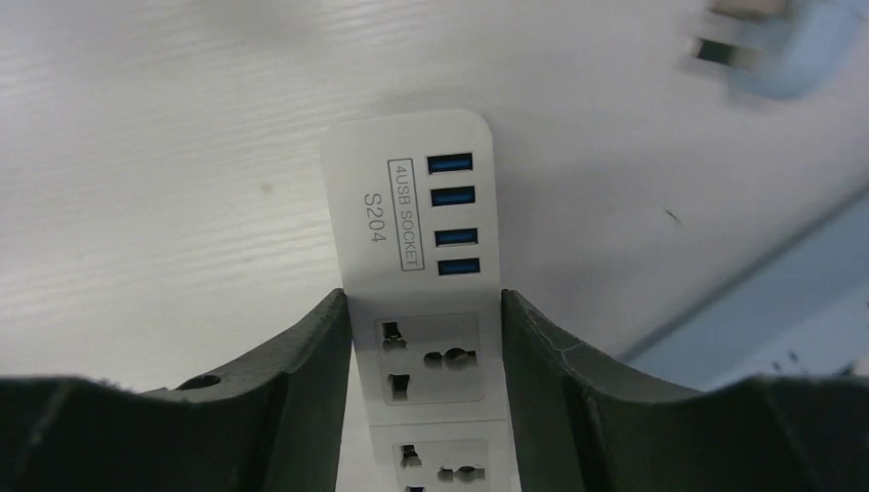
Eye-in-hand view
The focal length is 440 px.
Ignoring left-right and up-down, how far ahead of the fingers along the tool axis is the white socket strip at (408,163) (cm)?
1.7 centimeters

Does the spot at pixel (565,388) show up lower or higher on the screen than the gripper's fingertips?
lower

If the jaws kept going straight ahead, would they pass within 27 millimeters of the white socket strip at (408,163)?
no

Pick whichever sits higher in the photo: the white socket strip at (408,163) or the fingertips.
the white socket strip at (408,163)

